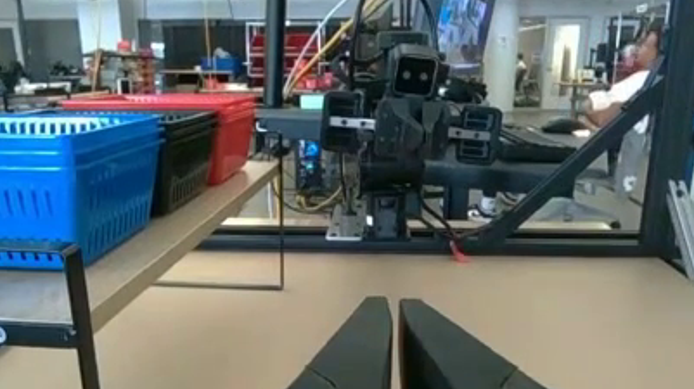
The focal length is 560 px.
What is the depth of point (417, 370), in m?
0.084
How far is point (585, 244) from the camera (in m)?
0.748
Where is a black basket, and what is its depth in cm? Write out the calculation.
Location: (187, 125)
Edges: (180, 205), (190, 112)
Span in pixels = √((190 − 180)² + (205 − 112)²) = 94 px
Real span ≈ 7.2 cm
Distance = focal length × real span / span in pixels = 560 × 7.2 / 94 = 42.9 cm
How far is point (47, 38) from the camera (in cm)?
423.1
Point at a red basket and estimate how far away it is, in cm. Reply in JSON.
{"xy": [232, 106], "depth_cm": 51.3}
